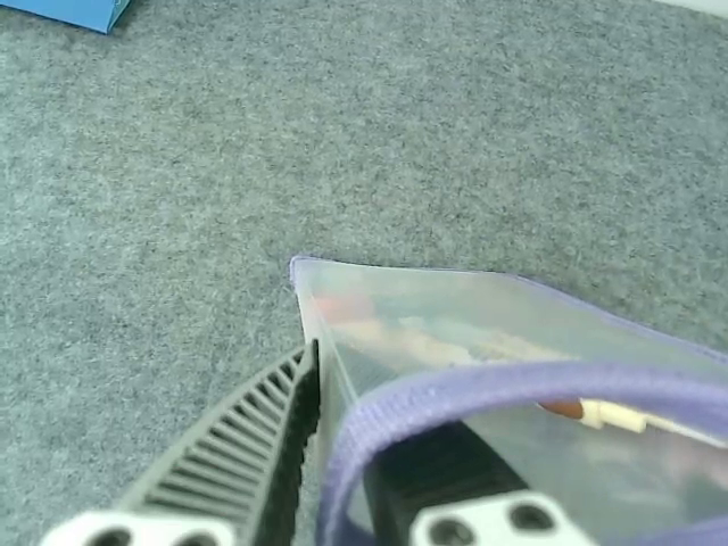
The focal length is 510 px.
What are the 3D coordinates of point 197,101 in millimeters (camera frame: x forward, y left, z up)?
(329, 105, 110)

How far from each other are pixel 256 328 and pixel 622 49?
330 millimetres

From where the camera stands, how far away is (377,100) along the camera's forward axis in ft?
1.120

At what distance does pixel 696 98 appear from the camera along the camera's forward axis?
365 millimetres

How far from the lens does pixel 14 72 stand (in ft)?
1.072

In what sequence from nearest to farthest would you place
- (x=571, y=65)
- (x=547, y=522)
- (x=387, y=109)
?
(x=547, y=522) → (x=387, y=109) → (x=571, y=65)

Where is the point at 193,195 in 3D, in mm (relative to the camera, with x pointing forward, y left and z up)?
(305, 99, 46)

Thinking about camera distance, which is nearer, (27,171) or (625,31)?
(27,171)

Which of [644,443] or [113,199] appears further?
[113,199]

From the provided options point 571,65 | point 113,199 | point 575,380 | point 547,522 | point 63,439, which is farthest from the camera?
point 571,65

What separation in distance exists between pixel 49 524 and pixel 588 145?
1.222ft

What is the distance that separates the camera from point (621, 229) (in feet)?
1.050

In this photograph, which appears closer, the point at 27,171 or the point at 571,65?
the point at 27,171

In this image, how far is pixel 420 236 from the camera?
307 millimetres

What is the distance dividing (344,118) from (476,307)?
0.154 metres

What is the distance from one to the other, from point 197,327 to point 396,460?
0.206 meters

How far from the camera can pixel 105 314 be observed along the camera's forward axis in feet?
0.901

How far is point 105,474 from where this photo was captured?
0.247m

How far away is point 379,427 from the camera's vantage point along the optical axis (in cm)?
9.6

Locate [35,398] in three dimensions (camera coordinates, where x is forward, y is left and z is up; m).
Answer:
(0.257, 0.162, -0.062)

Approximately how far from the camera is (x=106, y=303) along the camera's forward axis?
27.7 centimetres

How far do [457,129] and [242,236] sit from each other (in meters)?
0.157

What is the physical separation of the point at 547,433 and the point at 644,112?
0.242 metres
